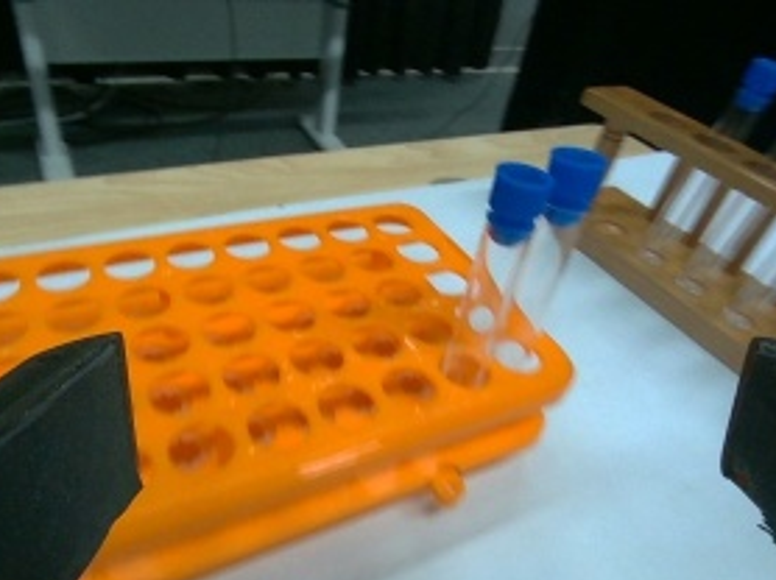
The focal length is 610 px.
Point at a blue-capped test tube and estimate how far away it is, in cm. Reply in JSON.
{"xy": [520, 188], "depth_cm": 16.1}
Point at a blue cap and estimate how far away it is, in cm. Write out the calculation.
Pixel: (579, 165)
Edge pixels: (575, 223), (579, 147)
Apparent span = sqrt((579 - 575)**2 + (223 - 147)**2) = 76 px
True span ~ 2.1 cm
Distance from the camera = focal length * true span / apparent span = 610 * 2.1 / 76 = 16.9 cm
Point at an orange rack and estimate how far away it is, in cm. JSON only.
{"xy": [283, 316], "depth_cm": 21.6}
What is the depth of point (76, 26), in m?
1.41
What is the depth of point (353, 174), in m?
0.45
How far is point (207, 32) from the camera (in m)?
1.56
